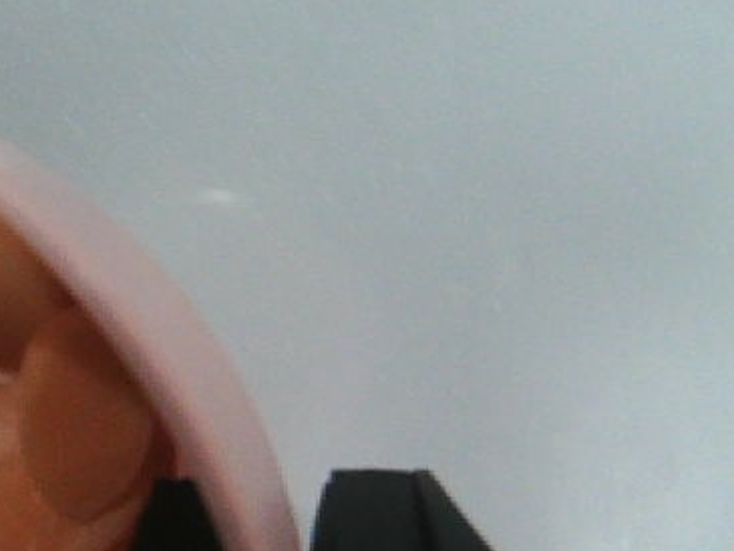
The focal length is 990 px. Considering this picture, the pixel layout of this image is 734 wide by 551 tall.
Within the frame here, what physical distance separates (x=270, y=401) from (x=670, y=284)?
3.29 inches

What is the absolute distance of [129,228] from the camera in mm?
209

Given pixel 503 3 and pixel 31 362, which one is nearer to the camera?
pixel 31 362

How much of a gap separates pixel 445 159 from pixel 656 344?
56 mm

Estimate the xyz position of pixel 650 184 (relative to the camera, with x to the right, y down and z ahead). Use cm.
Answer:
(5.6, -1.8, 20.3)

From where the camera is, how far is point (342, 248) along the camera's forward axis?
0.206 m

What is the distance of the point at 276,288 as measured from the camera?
8.15 inches

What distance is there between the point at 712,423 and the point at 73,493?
0.129 meters

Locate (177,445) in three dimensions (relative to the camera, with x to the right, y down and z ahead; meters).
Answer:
(-0.026, 0.024, 0.136)

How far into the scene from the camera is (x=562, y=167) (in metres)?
0.204

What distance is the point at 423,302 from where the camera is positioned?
0.671 ft

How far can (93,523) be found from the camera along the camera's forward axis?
13.8 cm

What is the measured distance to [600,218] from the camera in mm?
204

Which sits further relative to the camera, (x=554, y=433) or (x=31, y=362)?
(x=554, y=433)

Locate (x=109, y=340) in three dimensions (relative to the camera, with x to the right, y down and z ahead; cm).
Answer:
(-3.5, 0.9, 13.4)

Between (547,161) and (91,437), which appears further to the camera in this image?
(547,161)

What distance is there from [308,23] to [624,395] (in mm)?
99

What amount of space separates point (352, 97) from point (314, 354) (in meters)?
0.054

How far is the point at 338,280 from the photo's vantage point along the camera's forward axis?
0.676 ft

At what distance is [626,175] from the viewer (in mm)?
204

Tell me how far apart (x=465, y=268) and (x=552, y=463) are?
43 millimetres
